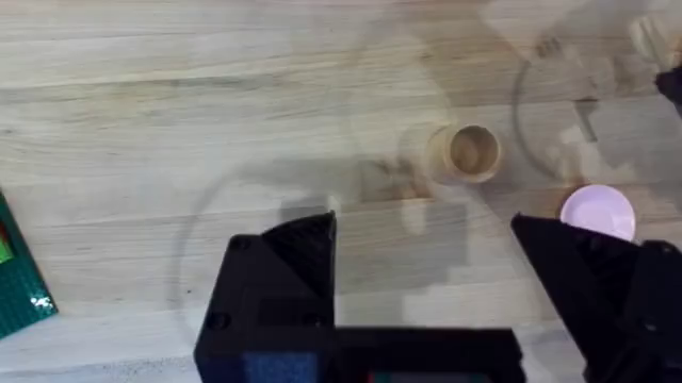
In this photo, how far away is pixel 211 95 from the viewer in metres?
0.390

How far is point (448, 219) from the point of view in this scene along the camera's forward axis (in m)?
0.400

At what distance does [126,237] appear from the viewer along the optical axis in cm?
38.4

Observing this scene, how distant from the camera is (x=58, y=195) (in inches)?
15.00

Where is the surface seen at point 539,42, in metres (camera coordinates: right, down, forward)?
(0.212, -0.162, 0.408)

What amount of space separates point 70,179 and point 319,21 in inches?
11.54

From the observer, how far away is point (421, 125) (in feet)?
1.314

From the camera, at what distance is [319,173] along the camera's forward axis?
39.4cm

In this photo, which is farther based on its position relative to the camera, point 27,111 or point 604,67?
point 604,67

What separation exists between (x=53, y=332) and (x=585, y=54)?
610 millimetres

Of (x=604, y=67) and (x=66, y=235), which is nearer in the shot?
(x=66, y=235)

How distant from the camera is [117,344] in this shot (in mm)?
381

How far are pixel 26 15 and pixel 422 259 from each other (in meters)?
0.463

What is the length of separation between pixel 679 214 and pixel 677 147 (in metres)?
0.071

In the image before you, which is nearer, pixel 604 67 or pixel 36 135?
pixel 36 135

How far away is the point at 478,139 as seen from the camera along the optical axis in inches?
14.66

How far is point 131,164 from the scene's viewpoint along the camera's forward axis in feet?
1.264

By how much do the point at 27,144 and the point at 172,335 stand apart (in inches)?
9.29

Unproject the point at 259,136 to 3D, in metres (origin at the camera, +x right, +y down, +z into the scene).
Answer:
(-0.079, -0.059, 0.392)

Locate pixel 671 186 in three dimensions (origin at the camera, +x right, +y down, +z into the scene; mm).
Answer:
(355, -9, 412)

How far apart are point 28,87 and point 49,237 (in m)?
0.149
